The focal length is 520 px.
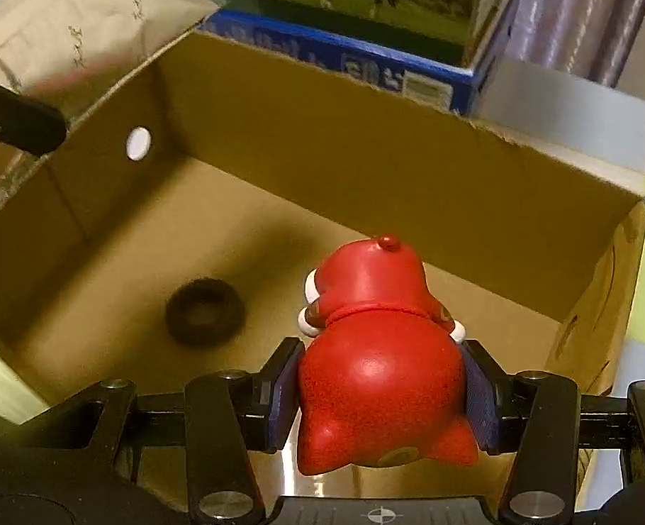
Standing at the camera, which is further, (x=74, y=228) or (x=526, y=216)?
(x=74, y=228)

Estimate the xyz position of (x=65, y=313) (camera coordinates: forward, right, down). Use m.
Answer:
(0.338, -0.179, 0.038)

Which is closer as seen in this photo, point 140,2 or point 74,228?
point 140,2

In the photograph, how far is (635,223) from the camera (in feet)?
0.709

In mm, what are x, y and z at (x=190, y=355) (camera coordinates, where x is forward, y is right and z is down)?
(322, -83, 58)

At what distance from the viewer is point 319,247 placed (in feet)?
1.197

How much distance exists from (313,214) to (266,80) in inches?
4.36

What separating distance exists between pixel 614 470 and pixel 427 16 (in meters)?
0.313

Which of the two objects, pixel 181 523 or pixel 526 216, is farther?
pixel 526 216

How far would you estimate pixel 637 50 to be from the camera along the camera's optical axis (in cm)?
103.2

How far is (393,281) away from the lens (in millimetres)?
137

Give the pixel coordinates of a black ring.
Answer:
(205,313)

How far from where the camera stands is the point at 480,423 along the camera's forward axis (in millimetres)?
104

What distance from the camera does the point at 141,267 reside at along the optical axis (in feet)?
1.175

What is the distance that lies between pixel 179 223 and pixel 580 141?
0.346m

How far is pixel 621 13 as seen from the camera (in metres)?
1.070

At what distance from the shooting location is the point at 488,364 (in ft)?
0.368

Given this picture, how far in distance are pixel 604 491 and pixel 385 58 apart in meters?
0.319
